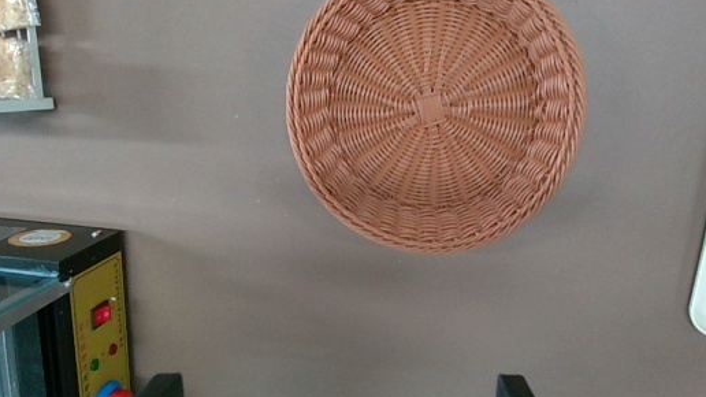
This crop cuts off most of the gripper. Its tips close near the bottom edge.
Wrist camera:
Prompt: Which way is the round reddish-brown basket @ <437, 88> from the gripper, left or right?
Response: Right

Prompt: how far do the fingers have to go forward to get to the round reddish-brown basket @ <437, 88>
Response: 0.415 meters

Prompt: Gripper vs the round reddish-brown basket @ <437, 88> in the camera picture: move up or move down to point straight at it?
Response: Up

